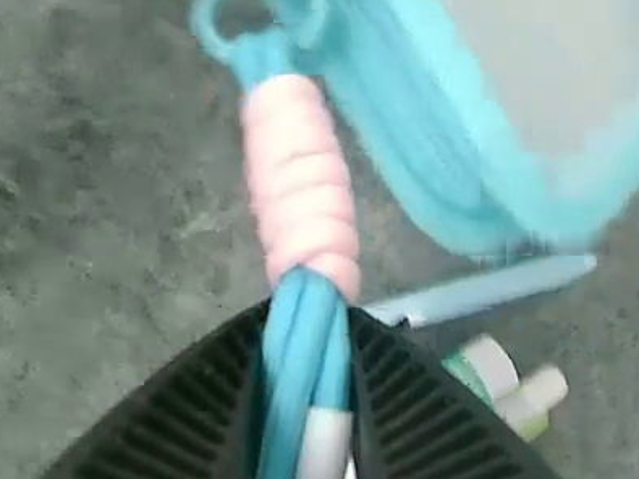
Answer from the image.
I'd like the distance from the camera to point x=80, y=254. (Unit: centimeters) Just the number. 23.8
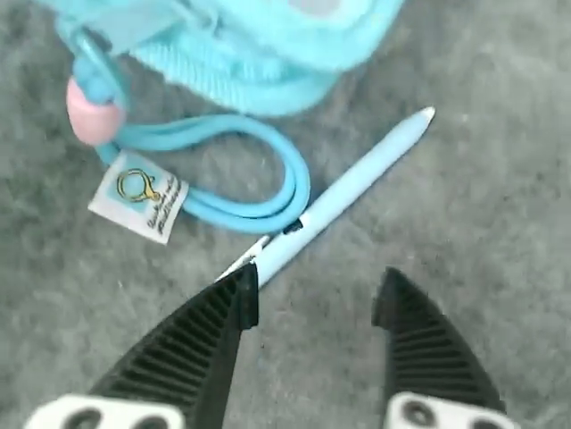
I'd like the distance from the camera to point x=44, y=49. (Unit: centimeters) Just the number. 16.9
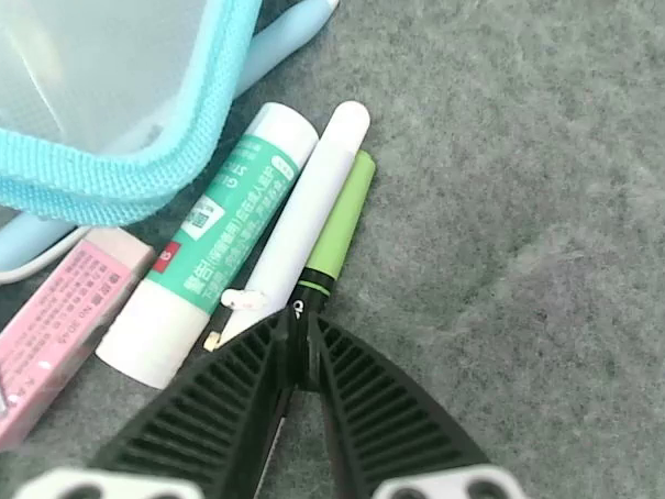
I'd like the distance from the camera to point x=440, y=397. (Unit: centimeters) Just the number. 15.2
